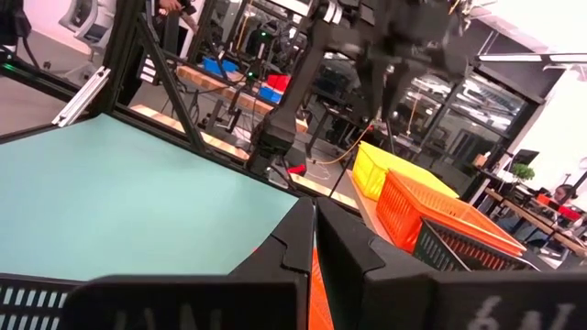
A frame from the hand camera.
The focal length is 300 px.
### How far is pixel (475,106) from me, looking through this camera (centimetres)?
399.2 centimetres, roughly.

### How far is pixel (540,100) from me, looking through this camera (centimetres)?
383.2 centimetres, roughly.

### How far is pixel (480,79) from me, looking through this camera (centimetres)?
389.7 centimetres, roughly.

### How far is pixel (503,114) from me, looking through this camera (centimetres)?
397.1 centimetres, roughly.

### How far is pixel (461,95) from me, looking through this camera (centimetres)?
397.5 centimetres, roughly.

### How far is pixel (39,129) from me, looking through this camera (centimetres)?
50.4 centimetres, roughly.

